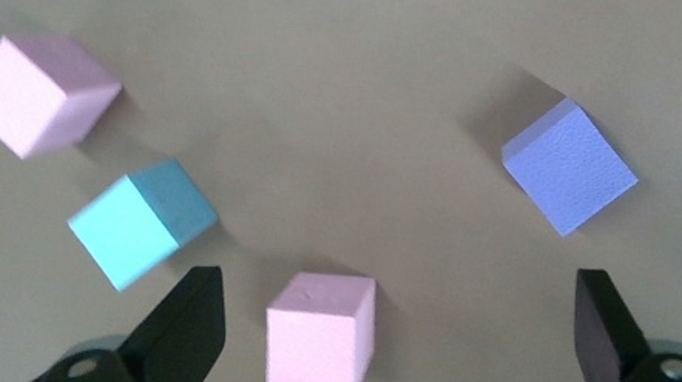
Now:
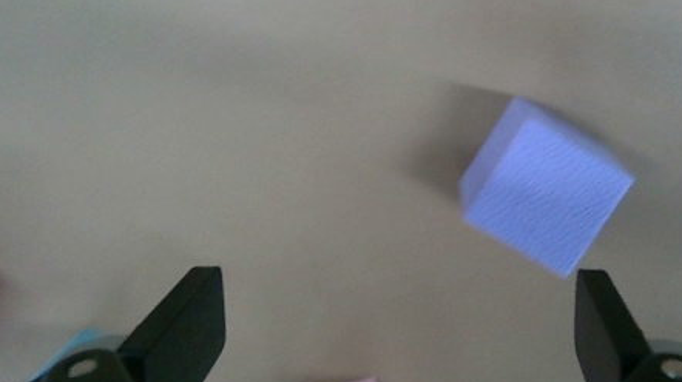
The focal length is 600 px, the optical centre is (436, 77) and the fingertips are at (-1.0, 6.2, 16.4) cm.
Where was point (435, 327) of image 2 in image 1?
[440, 254]
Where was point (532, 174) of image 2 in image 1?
[563, 150]
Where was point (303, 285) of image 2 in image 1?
[349, 186]
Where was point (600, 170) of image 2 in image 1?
[616, 164]
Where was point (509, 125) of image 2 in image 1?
[556, 114]
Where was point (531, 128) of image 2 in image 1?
[571, 121]
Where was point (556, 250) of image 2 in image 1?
[564, 212]
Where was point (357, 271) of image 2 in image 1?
[395, 190]
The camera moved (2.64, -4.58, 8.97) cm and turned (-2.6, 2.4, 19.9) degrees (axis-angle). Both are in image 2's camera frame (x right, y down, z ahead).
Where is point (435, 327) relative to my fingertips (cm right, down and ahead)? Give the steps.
Same point in image 1: (440, 254)
Lens distortion: small
With the camera's turn undone = (440, 254) rotated by (2.6, -2.4, -19.9) degrees = (470, 218)
Disparity in y = 218 - 327 = -109 px
Pixels from centre = 218 - 77 = 141 px
Depth = (focal length × move down - pixels from centre × move ahead) / disparity = (600 × (-4.58) - 141 × 8.97) / (-109) = (-2748 - 1264.77) / (-109) = -4012.77 / (-109) = 36.8 cm
Right of the camera ≈ -0.1 cm
Down from the camera ≈ 15.5 cm
Offset = (right, down, depth) - fingertips = (-0.1, 15.5, 36.8) - (-1.0, 6.2, 16.4) = (0.9, 9.3, 20.4) cm
If I closed now, would that point be between the fingertips? no
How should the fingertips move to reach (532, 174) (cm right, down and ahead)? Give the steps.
Same point in image 1: (563, 150)
Lens distortion: small
With the camera's turn undone = (563, 150) rotated by (2.6, -2.4, -19.9) degrees = (549, 80)
Disparity in y = 80 - 174 = -94 px
Pixels from centre = 80 - 77 = 3 px
Depth = (focal length × move down - pixels from centre × move ahead) / disparity = (600 × (-4.58) - 3 × 8.97) / (-94) = (-2748 - 26.91) / (-94) = -2774.91 / (-94) = 29.5 cm
Right of the camera = (x - centre x) × depth / focal length = (532 - 436) × 29.5 / 600 = 4.7 cm
Down from the camera = (y - centre y) × depth / focal length = (174 - 77) × 29.5 / 600 = 4.8 cm
Offset = (right, down, depth) - fingertips = (4.7, 4.8, 29.5) - (-1.0, 6.2, 16.4) = (5.7, -1.4, 13.1) cm
If I closed now, would that point be between the fingertips? no
